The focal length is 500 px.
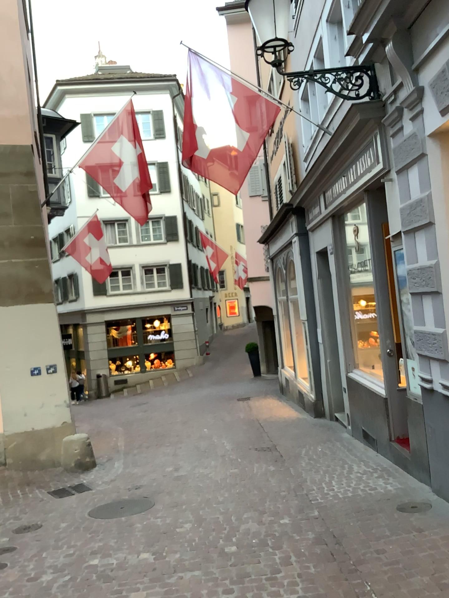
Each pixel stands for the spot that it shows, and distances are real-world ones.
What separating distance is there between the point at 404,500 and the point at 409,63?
3.67 metres

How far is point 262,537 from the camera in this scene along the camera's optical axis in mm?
3949

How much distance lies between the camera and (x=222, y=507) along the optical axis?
15.5ft

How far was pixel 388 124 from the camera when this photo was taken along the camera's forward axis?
178 inches

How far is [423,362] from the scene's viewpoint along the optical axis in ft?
14.5

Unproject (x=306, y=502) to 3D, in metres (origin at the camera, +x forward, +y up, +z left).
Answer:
(4.64, -1.94, -0.77)

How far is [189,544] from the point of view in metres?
3.94

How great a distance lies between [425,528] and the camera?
12.4 feet

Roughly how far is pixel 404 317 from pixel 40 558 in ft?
12.2

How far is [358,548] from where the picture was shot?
358 centimetres

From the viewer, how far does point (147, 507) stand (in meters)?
4.94

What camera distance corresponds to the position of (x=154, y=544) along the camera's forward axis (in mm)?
4016

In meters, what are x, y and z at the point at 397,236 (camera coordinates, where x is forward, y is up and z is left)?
(4.49, 0.51, -1.55)

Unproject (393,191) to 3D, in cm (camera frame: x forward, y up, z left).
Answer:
(453, 91, -153)
